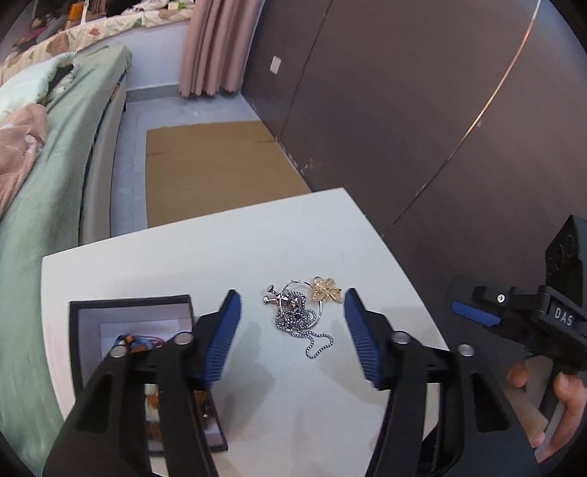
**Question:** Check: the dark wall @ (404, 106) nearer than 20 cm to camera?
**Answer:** Nope.

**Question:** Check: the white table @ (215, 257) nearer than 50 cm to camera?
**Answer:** Yep.

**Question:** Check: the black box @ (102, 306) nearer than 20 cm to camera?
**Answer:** Yep.

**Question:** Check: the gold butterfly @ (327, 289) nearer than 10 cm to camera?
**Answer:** Nope.

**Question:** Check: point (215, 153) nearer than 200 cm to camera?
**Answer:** Yep.

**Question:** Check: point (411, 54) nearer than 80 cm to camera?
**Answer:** Yep.

